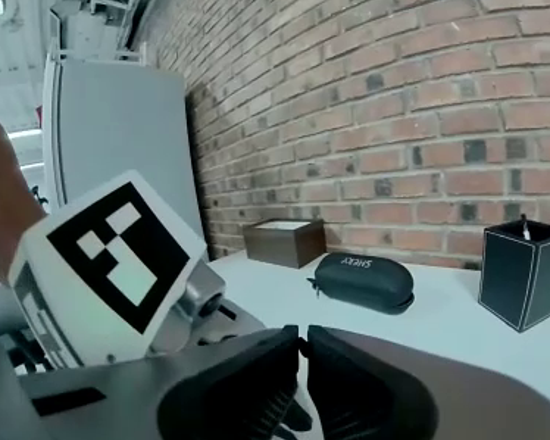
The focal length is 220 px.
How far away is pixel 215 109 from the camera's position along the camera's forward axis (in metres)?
0.835

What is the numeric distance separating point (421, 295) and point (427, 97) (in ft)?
1.215

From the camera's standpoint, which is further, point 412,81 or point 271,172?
point 271,172

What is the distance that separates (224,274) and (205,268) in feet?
1.481

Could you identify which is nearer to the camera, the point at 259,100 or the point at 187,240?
the point at 187,240

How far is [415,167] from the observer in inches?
15.31

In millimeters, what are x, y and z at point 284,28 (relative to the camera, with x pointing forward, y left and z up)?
(526, -13, 553)

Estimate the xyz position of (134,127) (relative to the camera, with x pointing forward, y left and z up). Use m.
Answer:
(0.735, 0.527, 0.338)

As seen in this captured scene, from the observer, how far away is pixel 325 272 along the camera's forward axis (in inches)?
13.57

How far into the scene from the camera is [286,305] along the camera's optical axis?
36.9cm

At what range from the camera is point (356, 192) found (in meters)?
0.497

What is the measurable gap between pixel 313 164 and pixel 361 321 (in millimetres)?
407

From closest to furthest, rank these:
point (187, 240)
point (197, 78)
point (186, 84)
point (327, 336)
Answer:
point (327, 336)
point (187, 240)
point (197, 78)
point (186, 84)

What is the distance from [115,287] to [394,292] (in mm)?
289

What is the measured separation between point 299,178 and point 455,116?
40.6cm

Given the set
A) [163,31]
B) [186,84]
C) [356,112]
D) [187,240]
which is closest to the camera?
[187,240]

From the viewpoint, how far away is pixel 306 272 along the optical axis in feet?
1.597

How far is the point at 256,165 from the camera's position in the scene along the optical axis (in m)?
0.726

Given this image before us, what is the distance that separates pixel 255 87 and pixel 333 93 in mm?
295

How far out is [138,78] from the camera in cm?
72.0

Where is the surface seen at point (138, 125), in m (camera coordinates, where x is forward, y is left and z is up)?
(0.747, 0.517, 0.348)

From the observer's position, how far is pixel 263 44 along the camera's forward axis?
592 mm

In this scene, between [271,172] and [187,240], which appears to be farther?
[271,172]
